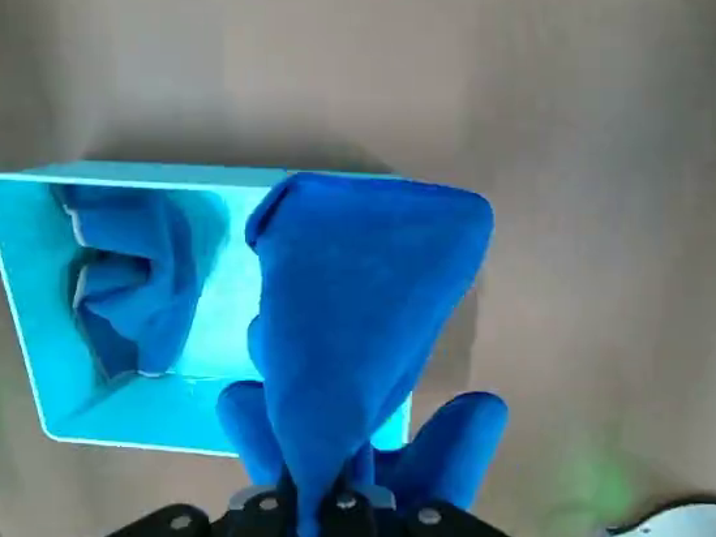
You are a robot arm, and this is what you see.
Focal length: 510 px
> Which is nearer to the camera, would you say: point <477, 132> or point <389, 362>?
point <389, 362>
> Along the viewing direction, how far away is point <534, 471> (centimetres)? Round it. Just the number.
54
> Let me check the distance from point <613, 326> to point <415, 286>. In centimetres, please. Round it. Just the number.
39
